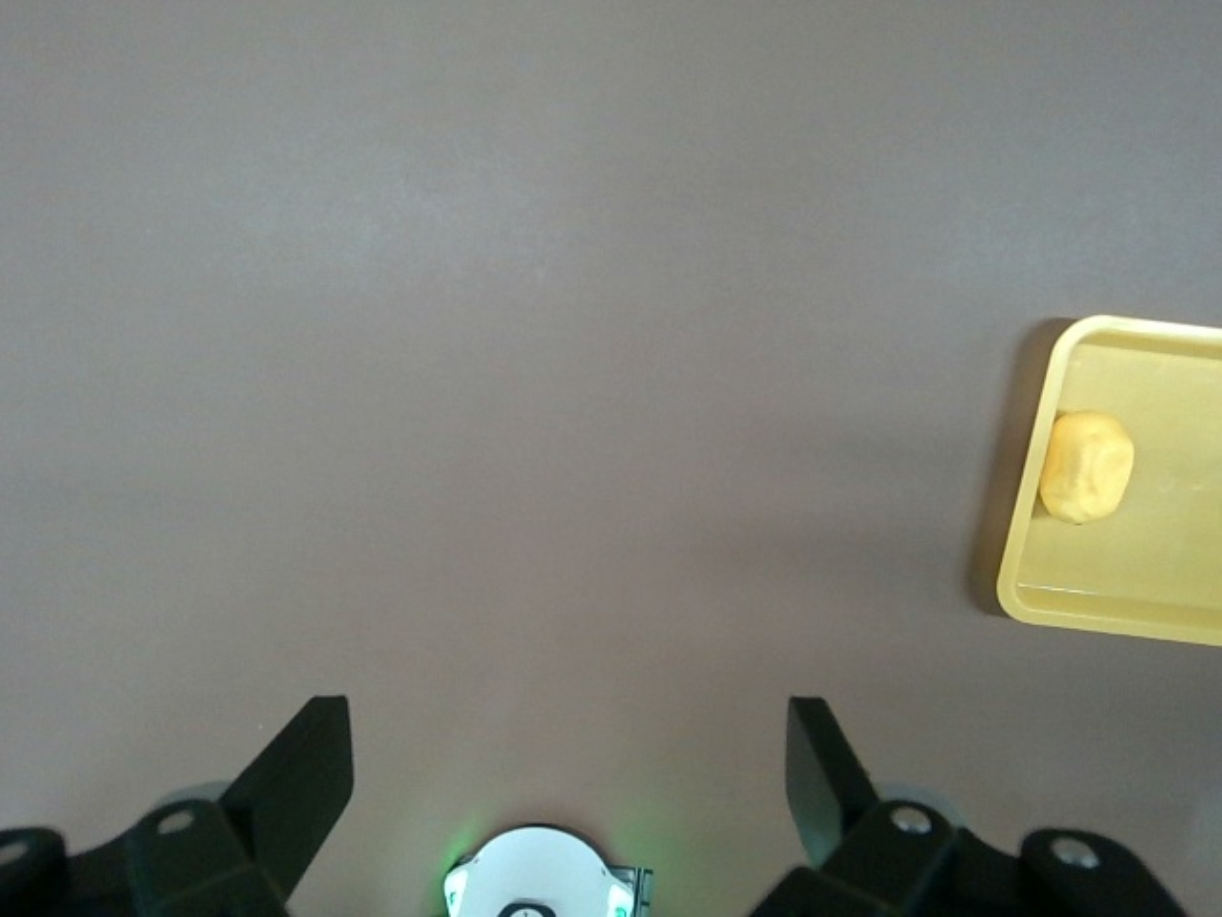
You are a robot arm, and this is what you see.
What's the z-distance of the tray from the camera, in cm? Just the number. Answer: 63.3
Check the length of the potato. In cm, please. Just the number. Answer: 8.9
